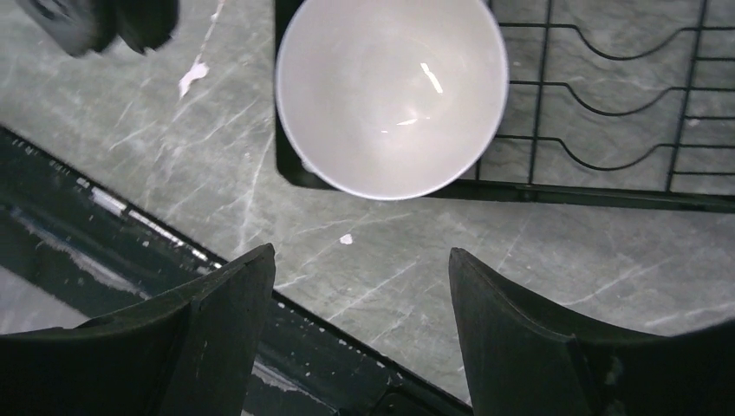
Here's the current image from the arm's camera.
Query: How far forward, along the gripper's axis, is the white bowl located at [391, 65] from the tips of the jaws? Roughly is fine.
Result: approx. 6 inches
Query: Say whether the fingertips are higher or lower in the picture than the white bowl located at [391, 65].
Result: lower
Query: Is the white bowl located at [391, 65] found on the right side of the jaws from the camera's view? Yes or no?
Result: yes
